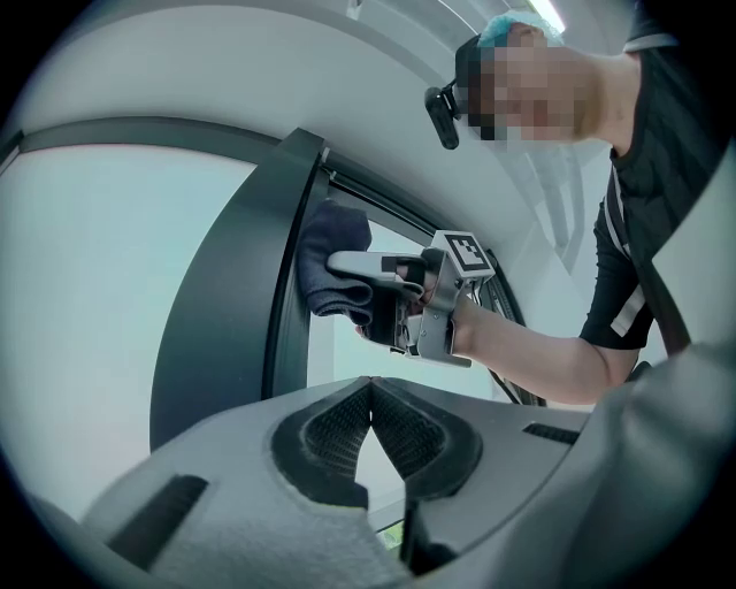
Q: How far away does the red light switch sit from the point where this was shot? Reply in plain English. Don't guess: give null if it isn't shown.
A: null
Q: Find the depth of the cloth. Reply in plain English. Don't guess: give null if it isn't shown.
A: The camera is separated from the cloth by 17.6 centimetres.
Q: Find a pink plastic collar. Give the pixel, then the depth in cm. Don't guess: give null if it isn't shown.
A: null
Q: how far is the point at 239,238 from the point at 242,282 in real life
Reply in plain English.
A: Measured in 3D, the distance from the point at 242,282 to the point at 239,238 is 5.1 centimetres.
